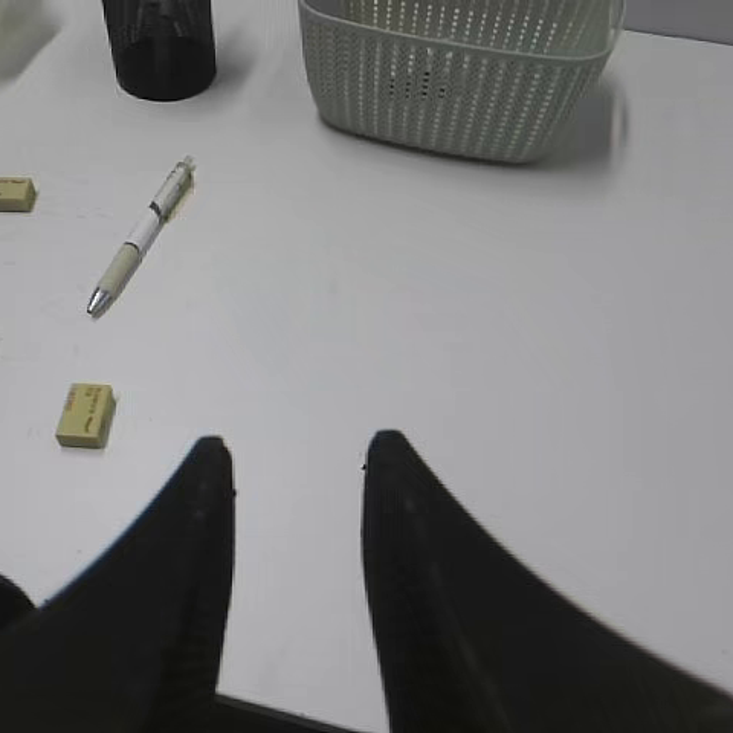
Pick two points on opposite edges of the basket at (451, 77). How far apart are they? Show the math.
True span ≈ 17.7 cm
Opposite edges: (309, 81), (593, 81)
Apparent span = 593 − 309 = 284 px
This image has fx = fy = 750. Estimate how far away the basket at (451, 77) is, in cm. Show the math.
Distance = focal length × true span / apparent span = 750 × 17.7 / 284 = 46.7 cm
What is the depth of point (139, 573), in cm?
7.9
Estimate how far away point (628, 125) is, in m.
0.532
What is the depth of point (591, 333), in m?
0.415
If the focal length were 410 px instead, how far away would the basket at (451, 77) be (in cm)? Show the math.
Distance = focal length × true span / apparent span = 410 × 17.7 / 284 = 25.6 cm
